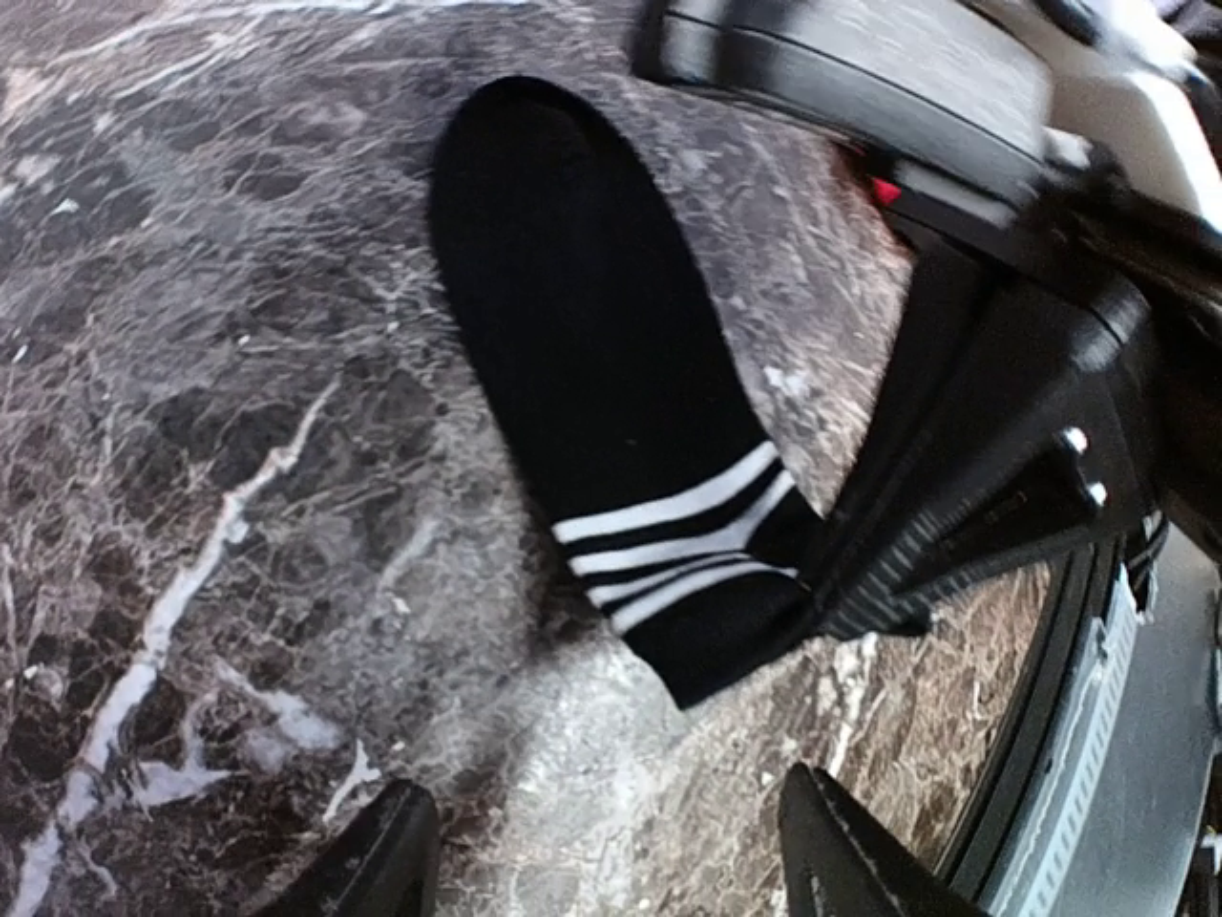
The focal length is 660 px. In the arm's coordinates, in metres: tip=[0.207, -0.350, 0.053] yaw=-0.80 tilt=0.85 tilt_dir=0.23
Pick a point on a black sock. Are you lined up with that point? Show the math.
Black sock: pixel (684, 526)
Going straight down, the gripper lands at: (508, 766)
Gap right in the image ≈ 0.040 m
Gap up in the image ≈ 0.054 m
Image right, in the arm's axes = (cos(yaw), sin(yaw)) = (cos(-0.80), sin(-0.80)) = (0.697, -0.717)
Image up, in the arm's axes = (-sin(yaw), cos(yaw)) = (0.717, 0.697)
Move = gap right × image right + gap up × image up = 0.040 × (0.697, -0.717) + 0.054 × (0.717, 0.697) = (0.067, 0.009) m
Goal = tip + move = (0.207, -0.350) + (0.067, 0.009) = (0.274, -0.341) m
Length of the move = √(0.067² + 0.009²) = 0.068 m
Lined up (within 0.02 m)? 0.068 ≥ 0.02, so no
